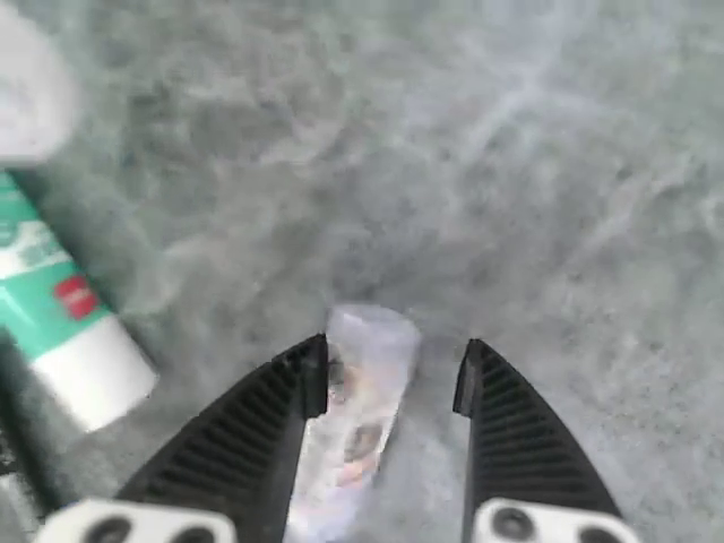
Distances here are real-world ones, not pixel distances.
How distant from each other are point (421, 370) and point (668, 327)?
62mm

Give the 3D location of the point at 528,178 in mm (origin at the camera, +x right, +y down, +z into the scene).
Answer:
(36, -22, 117)

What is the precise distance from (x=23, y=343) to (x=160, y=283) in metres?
0.03

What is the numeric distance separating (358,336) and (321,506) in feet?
0.18

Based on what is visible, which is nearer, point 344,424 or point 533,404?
point 533,404

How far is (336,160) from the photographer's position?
11.7 centimetres

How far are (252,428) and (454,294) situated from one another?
0.06 meters

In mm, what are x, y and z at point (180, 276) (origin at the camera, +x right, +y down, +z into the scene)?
(-48, 1, 127)

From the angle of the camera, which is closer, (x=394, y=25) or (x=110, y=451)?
(x=394, y=25)

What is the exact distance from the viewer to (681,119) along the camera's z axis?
11.3cm

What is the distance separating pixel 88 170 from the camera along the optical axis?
119mm

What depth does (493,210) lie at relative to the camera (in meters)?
0.12

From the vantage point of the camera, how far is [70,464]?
5.71 inches

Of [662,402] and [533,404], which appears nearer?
[533,404]

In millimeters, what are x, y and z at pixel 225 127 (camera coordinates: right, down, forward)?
(-33, -33, 116)

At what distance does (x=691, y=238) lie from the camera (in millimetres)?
120

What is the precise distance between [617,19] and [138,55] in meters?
0.10

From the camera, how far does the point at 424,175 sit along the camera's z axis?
11.8 cm

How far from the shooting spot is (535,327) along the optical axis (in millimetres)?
128

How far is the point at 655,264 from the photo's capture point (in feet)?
0.40

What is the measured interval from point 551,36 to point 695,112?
0.119 feet
